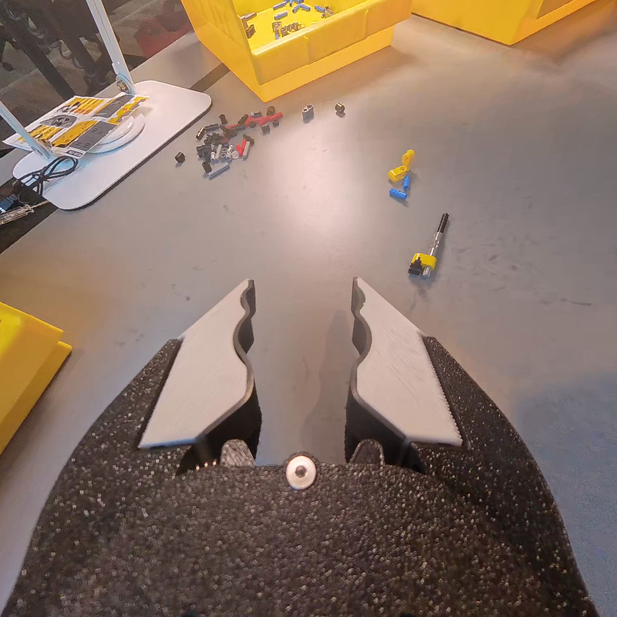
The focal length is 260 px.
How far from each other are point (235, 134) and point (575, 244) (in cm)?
32.9

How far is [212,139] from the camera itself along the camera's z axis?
0.957 feet

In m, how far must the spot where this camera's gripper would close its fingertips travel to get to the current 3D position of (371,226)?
0.10

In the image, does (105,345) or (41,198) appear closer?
(105,345)

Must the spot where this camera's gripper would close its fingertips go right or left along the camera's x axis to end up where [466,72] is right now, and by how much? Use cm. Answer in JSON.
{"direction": "right", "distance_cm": 17.5}

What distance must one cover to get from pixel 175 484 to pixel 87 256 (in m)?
0.28

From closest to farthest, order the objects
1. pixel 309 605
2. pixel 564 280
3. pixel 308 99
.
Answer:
pixel 309 605 → pixel 564 280 → pixel 308 99

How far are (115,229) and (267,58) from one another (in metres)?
0.23

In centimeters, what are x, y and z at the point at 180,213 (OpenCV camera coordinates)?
(-12.4, -9.2, 25.0)

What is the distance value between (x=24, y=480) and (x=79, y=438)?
37 millimetres

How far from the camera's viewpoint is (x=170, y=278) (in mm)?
216

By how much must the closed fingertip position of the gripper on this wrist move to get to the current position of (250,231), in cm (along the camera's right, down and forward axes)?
(-5.1, -5.3, 7.5)

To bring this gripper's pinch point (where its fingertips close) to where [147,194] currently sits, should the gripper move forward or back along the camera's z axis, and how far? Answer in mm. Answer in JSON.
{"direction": "forward", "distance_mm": 117}

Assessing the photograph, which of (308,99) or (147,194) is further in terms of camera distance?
(308,99)

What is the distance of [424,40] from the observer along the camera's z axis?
1.087 feet

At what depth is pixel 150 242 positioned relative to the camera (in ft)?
0.78

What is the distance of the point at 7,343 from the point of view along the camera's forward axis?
0.478 feet

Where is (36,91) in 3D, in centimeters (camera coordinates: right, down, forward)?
(-229.0, -183.0, 218.2)

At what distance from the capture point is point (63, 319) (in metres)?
0.21

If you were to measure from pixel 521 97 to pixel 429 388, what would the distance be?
34.3 centimetres

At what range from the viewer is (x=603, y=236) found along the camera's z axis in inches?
7.04

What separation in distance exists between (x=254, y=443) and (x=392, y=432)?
11.2 centimetres

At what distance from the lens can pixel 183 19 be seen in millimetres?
1694

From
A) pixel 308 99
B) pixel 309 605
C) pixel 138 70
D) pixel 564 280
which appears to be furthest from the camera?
pixel 138 70

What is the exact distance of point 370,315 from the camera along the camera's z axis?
0.10 meters

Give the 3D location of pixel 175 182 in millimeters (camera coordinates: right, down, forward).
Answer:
(-140, -133, 273)

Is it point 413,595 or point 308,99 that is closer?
point 413,595
